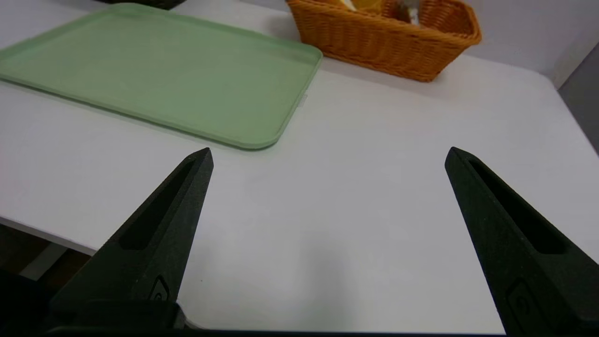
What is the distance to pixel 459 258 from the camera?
0.27 m

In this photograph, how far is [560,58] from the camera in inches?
21.90

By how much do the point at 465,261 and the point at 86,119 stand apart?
410 mm

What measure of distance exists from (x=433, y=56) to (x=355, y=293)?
0.36 m

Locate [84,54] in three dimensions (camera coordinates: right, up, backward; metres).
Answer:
(-0.301, 0.160, -0.415)

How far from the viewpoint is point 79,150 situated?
30.0 cm

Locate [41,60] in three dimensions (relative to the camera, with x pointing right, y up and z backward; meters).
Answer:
(-0.340, 0.144, -0.394)

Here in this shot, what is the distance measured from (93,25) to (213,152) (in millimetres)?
350

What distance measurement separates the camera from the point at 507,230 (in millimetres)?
80

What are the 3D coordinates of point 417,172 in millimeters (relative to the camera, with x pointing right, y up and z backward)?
(129, -3, -338)

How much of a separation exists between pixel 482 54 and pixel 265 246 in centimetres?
58.1

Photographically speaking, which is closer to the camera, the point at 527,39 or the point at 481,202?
the point at 481,202

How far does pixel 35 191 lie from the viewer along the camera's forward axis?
261 mm

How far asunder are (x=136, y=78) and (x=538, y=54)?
0.68 m

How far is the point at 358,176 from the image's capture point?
323 millimetres

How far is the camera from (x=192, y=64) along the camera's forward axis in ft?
1.43

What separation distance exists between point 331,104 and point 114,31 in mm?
363

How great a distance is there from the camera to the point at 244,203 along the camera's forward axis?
28.0 centimetres

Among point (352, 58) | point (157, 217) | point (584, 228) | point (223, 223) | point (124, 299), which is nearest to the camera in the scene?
point (124, 299)

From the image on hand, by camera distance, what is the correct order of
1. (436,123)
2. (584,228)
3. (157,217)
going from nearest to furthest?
(157,217), (584,228), (436,123)

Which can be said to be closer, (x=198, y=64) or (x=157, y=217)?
(x=157, y=217)

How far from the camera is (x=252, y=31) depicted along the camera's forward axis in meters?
0.51
